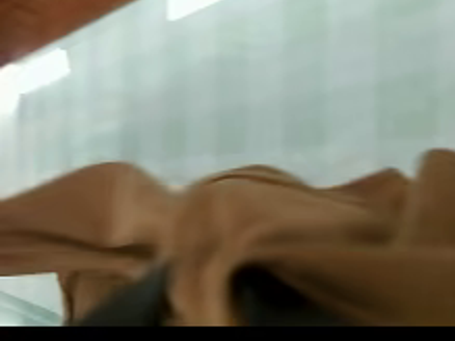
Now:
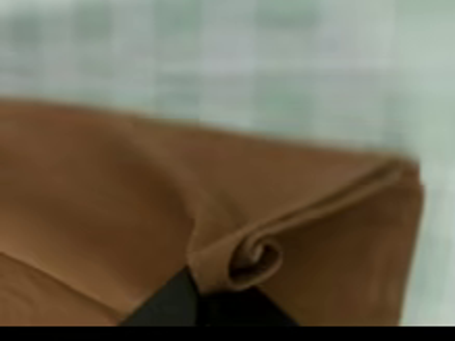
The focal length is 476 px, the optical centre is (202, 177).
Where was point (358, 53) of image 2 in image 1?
out of view
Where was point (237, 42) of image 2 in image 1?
out of view
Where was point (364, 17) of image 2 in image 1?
out of view
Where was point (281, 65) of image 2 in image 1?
out of view
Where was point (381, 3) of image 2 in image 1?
out of view
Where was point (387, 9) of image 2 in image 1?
out of view
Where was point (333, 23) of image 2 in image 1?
out of view
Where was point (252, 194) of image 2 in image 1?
out of view
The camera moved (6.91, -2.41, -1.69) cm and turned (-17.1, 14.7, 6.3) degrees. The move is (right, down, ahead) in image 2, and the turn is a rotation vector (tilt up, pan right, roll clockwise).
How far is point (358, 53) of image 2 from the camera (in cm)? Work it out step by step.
In image 1: out of view, so can't triangulate
Depth by eye ≈ 26.1 cm
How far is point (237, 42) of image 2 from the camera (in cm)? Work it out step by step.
In image 1: out of view, so can't triangulate
Depth by eye ≈ 29.8 cm
